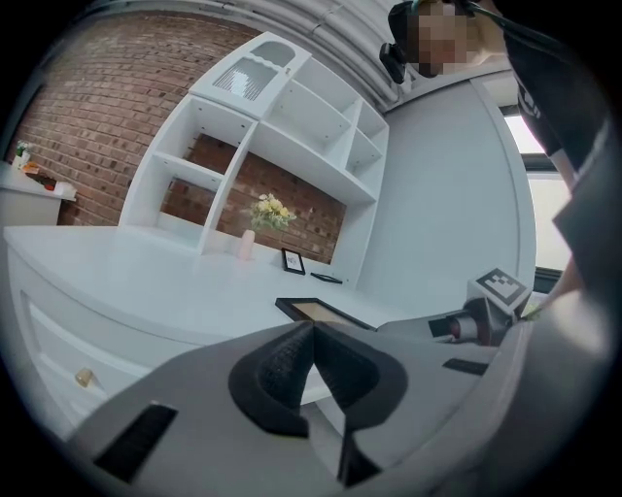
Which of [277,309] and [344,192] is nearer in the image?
[277,309]

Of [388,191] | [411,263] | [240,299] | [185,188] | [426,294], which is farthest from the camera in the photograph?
[388,191]

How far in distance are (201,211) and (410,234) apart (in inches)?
46.78

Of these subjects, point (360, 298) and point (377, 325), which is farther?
point (360, 298)

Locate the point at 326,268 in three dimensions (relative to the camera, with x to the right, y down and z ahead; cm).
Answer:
(10.0, 12.9, 88.3)

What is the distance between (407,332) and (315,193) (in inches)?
35.18

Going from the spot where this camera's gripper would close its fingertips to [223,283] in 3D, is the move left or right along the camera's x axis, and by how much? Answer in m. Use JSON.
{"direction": "left", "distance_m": 0.178}

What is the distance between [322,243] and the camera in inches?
38.27

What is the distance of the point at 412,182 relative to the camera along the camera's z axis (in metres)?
0.887

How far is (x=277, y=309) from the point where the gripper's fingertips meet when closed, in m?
0.157

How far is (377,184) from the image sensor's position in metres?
0.750

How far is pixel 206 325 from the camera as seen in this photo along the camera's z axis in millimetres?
133

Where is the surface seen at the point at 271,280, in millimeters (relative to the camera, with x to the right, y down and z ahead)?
(-111, 96, 417)

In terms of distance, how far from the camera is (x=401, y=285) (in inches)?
31.23

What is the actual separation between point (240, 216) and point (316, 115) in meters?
0.665

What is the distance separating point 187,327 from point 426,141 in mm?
1575

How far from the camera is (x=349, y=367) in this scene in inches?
2.38

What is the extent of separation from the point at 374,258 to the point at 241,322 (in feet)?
3.300

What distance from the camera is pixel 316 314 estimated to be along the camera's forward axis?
0.751 feet

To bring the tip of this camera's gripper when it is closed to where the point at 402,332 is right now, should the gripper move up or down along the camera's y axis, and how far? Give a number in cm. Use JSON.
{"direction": "down", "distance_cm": 3.4}

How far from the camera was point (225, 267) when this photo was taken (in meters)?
0.368

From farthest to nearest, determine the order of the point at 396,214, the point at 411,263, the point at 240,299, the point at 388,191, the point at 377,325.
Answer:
the point at 388,191
the point at 396,214
the point at 411,263
the point at 377,325
the point at 240,299

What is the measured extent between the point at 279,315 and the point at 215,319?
0.098 metres

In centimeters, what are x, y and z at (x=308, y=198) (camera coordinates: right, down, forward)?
(-0.7, -30.3, 88.2)

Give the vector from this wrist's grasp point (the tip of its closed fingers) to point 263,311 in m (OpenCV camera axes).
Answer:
(-0.081, 0.050, 0.109)

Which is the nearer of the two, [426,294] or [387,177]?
[426,294]

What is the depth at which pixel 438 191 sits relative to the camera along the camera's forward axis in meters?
0.720
